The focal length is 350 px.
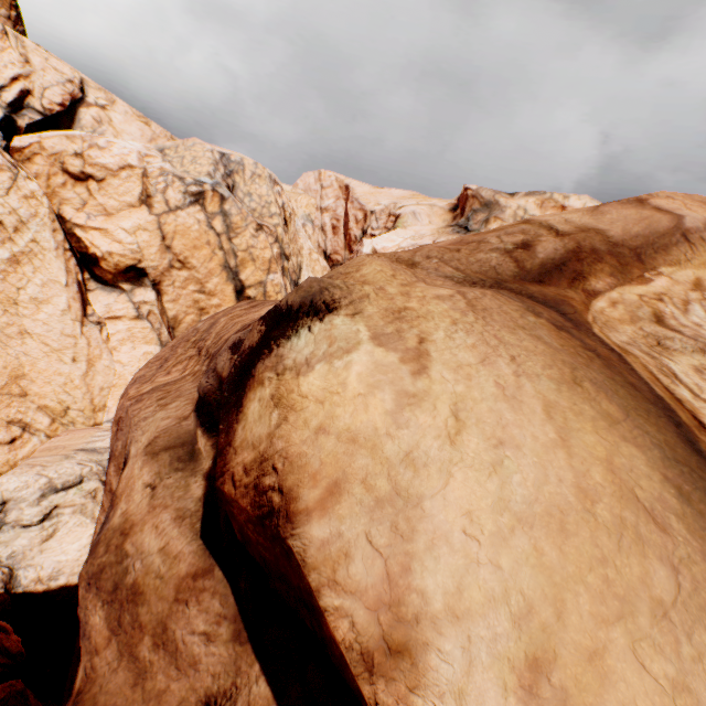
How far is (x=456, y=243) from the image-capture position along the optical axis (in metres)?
6.27

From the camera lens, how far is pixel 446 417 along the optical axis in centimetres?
200

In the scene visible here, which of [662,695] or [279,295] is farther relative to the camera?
[279,295]

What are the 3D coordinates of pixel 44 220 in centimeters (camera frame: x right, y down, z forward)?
(-1810, -780, 2072)

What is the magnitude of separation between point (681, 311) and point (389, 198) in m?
44.9

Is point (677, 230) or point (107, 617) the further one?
point (677, 230)

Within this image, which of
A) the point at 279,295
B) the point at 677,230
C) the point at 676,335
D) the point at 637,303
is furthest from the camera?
the point at 279,295

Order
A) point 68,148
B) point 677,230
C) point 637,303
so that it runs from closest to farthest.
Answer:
1. point 637,303
2. point 677,230
3. point 68,148

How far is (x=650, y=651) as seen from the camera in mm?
1301

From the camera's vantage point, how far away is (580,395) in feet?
7.46

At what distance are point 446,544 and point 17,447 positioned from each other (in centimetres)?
2262

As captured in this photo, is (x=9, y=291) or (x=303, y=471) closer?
(x=303, y=471)

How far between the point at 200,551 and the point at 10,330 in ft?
70.6

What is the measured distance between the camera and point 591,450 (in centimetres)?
192

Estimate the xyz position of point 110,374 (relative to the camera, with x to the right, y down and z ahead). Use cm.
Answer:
(-1505, 134, 2194)

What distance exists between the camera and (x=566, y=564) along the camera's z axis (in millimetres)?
1491

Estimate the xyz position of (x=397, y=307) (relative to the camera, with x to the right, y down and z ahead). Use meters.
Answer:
(0.37, -0.37, 2.89)

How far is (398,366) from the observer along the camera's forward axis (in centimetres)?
228

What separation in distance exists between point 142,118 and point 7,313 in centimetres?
2081

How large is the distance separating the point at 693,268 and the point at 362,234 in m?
40.4

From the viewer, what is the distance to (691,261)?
15.8 ft

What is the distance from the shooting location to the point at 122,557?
4129 mm

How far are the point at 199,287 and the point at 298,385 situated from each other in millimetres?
28800
